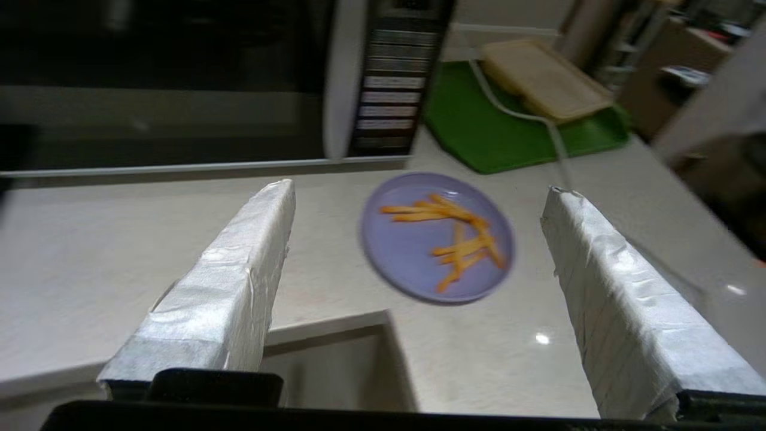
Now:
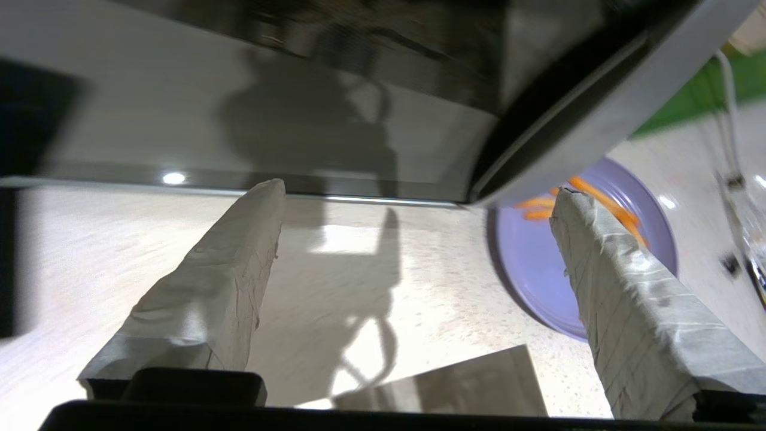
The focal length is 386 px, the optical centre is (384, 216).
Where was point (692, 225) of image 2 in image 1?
[539, 233]
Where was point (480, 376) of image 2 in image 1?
[345, 336]
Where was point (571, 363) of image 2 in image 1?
[432, 334]
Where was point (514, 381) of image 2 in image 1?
[377, 342]
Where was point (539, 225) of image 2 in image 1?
[403, 226]
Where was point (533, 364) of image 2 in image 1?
[396, 331]
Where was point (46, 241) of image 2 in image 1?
out of view
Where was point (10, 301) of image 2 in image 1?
out of view
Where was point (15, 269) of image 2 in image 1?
out of view
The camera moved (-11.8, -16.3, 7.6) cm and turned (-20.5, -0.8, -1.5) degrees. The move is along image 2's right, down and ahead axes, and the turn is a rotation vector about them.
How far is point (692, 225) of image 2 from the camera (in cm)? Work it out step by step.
In image 1: (539, 233)
Lens distortion: small
Without the rotation = (539, 233) rotated by (20.5, 0.8, 1.5) degrees = (554, 95)
Shift in x = 554 − 692 = -138 px
Pixels from centre = 554 − 384 = 170 px
Depth = (focal length × move right − pixels from centre × move ahead) ÷ shift = (386 × (-11.8) − 170 × 7.6) ÷ (-138) = (-4554.8 − 1292) ÷ (-138) = -5846.8 ÷ (-138) = 42.4 cm
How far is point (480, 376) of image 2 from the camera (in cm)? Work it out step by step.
In image 1: (345, 336)
Lens distortion: small
Without the rotation = (345, 336) rotated by (20.5, 0.8, 1.5) degrees = (351, 193)
Shift in y = 193 − 376 = -183 px
Pixels from centre = 193 − 216 = -23 px
Depth = (focal length × move down − pixels from centre × move ahead) ÷ shift = (386 × (-16.3) − (-23) × 7.6) ÷ (-183) = (-6291.8 − (-174.8)) ÷ (-183) = -6117 ÷ (-183) = 33.4 cm
